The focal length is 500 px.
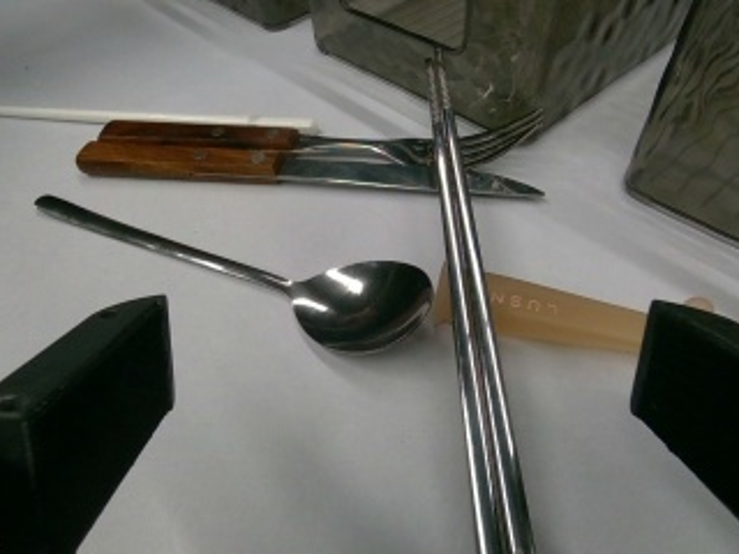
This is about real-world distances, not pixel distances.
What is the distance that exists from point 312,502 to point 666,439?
85 millimetres

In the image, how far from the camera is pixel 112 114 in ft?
0.864

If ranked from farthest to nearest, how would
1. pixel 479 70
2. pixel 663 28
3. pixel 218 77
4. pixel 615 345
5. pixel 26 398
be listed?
1. pixel 218 77
2. pixel 663 28
3. pixel 479 70
4. pixel 615 345
5. pixel 26 398

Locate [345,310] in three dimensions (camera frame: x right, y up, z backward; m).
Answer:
(-0.007, -0.010, -0.152)

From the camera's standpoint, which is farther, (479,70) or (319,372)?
(479,70)

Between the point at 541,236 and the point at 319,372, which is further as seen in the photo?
the point at 541,236

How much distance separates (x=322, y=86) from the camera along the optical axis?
0.265 meters

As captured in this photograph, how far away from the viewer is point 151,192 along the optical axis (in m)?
0.219

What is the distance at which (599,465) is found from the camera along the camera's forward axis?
0.436 ft

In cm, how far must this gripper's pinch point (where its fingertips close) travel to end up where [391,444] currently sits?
4.8

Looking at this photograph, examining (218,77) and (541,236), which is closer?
(541,236)

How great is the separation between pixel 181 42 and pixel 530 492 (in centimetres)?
32.2

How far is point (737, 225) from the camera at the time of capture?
173mm

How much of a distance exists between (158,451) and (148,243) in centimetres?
8.7

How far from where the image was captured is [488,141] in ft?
0.702

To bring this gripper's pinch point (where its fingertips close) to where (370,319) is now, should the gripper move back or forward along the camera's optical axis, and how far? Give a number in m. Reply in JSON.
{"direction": "forward", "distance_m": 0.035}

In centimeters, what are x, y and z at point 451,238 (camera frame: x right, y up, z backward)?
(2.5, 1.2, -15.5)

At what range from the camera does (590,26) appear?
20.0 centimetres

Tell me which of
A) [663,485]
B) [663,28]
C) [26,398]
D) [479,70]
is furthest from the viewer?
[663,28]

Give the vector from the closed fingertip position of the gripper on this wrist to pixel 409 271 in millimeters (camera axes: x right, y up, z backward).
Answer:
(8, 8, -42)

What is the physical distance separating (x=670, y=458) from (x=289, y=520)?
0.100 meters

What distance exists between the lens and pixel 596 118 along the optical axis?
0.229m

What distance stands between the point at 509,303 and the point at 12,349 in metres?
0.168

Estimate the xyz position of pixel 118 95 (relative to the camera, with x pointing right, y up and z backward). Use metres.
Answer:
(-0.142, 0.103, -0.278)

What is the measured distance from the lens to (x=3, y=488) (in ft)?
0.179

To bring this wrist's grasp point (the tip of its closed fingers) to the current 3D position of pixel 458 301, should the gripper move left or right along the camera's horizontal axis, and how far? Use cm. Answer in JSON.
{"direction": "right", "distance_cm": 2.0}

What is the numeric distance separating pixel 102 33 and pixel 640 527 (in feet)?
1.308
